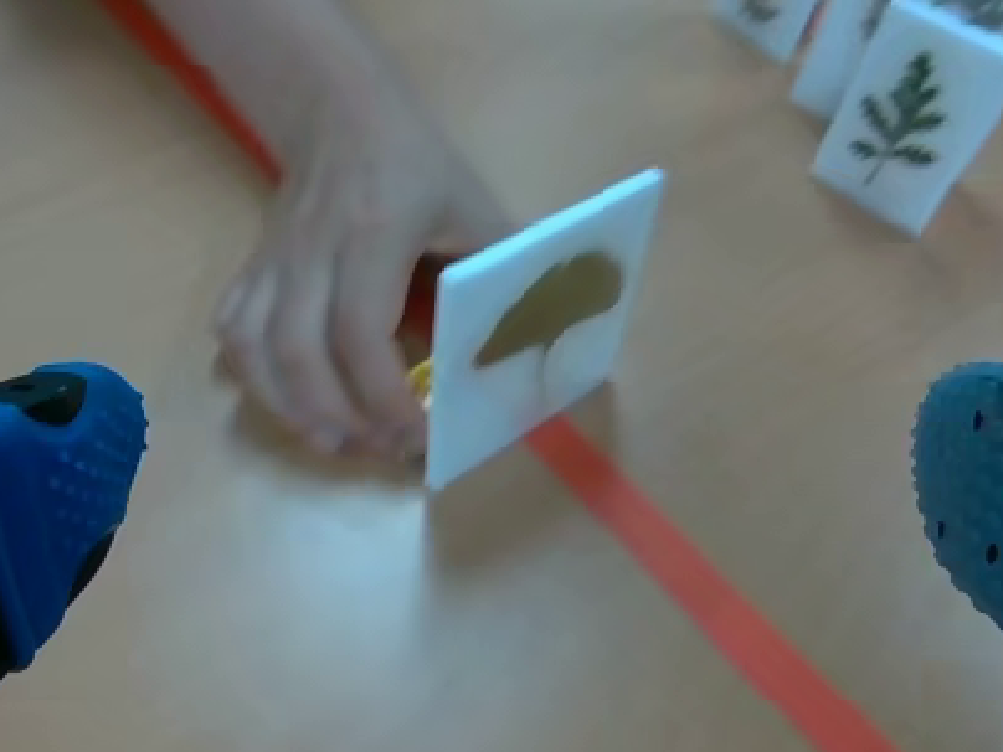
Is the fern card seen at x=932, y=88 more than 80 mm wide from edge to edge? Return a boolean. False
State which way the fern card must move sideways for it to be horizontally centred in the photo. Left.
